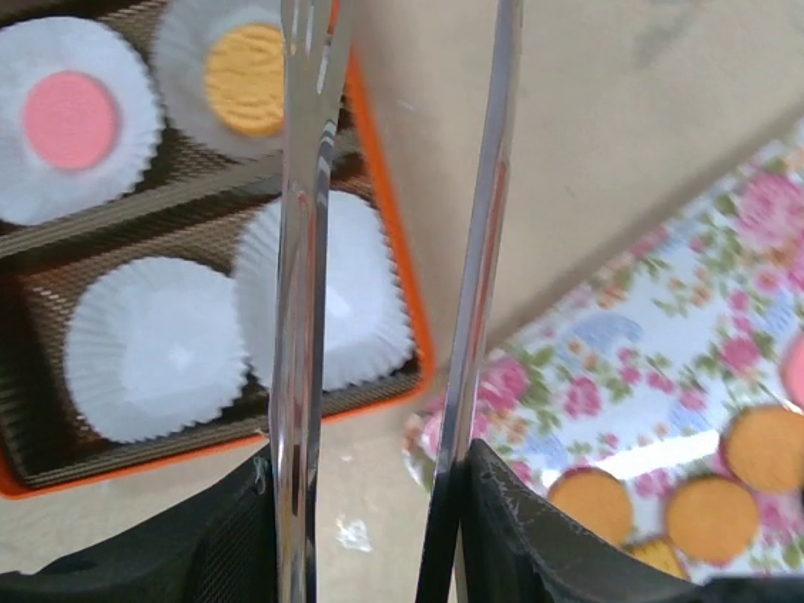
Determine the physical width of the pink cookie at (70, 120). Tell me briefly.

The width across the pink cookie at (70, 120) works out to 4.5 centimetres.

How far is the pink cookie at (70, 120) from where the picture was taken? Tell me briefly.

The distance between the lens and the pink cookie at (70, 120) is 28.3 centimetres.

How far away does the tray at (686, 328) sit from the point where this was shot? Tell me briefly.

Along the camera's viewing axis, the tray at (686, 328) is 28.8 centimetres out.

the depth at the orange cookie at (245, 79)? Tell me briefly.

The distance between the lens and the orange cookie at (245, 79) is 27.3 centimetres.

